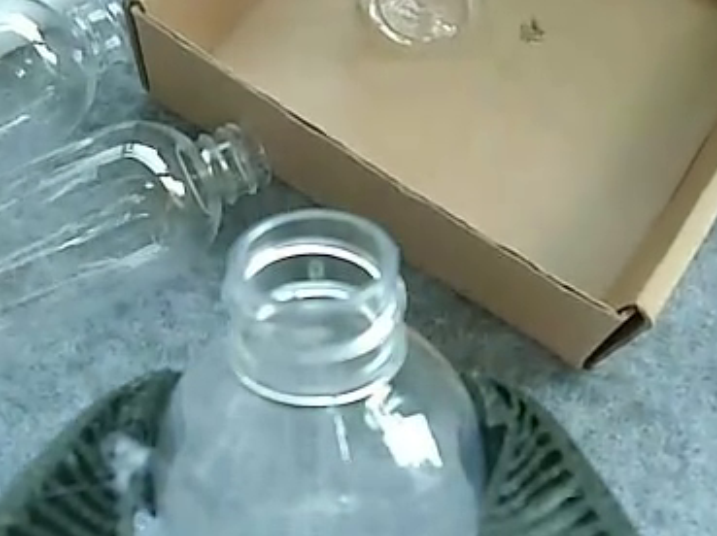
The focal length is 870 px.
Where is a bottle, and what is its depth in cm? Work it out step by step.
Pixel: (319, 476)
Opposite edges: (156, 452), (480, 452)
Size in pixels = 480 - 156 = 324 px
Real size ~ 4.0 cm
Depth = focal length * real size / size in pixels = 870 * 4.0 / 324 = 10.7 cm
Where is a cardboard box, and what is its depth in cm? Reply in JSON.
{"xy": [552, 162], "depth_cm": 25.6}
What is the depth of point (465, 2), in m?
0.28
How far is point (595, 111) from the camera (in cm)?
26.5
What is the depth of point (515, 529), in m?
0.09
